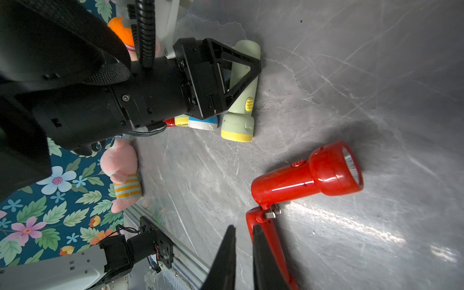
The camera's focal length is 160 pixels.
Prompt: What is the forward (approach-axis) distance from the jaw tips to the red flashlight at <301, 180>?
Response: approx. 70 mm

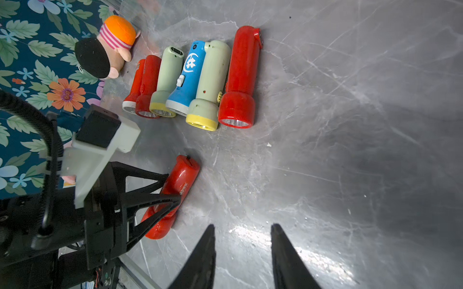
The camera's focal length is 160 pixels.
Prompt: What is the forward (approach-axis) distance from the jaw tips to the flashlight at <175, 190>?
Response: approx. 122 mm

